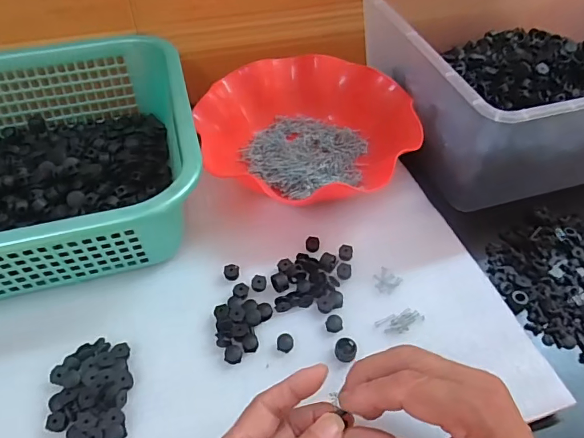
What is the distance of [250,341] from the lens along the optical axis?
36.4cm

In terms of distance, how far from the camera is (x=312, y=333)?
0.372 m

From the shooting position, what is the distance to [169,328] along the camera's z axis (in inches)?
14.72

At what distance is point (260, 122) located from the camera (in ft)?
1.739

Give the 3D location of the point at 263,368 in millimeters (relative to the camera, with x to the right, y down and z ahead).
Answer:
(-22, 117, 355)

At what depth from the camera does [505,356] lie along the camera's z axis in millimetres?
353

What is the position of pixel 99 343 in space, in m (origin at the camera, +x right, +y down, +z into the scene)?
(-0.152, 0.098, 0.358)

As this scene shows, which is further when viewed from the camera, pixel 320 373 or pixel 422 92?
pixel 422 92

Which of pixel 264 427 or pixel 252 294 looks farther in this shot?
pixel 252 294

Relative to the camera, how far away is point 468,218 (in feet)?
1.525

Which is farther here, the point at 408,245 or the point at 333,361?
the point at 408,245

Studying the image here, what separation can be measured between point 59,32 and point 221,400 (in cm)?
43.2

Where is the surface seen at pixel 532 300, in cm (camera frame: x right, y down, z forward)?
(21.1, 7.2, 39.9)

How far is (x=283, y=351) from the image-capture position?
1.189 ft

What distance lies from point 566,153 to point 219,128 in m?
0.348

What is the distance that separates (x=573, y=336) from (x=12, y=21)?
0.626 m

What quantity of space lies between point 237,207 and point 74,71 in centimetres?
25.2

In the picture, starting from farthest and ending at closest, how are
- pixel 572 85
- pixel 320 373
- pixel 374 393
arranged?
pixel 572 85, pixel 320 373, pixel 374 393

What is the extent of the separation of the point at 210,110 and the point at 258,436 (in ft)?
1.129

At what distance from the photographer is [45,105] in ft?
1.750

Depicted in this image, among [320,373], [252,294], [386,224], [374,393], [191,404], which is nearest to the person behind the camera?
[374,393]

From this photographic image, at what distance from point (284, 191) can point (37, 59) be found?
0.314 meters

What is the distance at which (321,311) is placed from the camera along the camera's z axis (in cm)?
38.3
